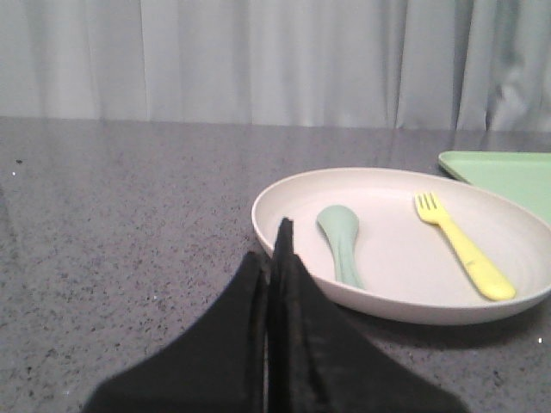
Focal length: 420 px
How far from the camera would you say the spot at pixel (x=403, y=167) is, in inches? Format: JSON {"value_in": 21.7}
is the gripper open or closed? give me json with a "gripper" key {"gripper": "closed"}
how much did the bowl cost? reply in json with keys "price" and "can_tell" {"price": null, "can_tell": false}
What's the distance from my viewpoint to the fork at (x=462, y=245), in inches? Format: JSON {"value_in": 12.7}
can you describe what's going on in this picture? a dark gripper points out over a speckled grey surface, next to a shallow whitish dish holding a pale green spoon and a yellow fork. part of a green item shows behind the dish on the right, and a pale curtain hangs across the back.
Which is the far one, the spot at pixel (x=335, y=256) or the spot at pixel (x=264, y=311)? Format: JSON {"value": "spot at pixel (x=335, y=256)"}
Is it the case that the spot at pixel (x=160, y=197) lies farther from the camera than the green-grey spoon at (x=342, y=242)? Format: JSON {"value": true}
